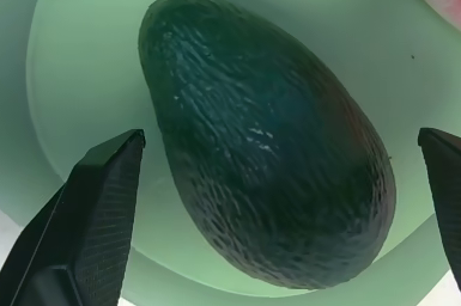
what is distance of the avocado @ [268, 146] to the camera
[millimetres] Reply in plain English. The avocado @ [268, 146] has a depth from the camera of 110 mm.
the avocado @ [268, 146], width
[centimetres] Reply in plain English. In reality, the avocado @ [268, 146] is 5.2 cm wide.
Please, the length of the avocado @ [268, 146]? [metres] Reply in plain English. End to end, the avocado @ [268, 146] spans about 0.094 m.
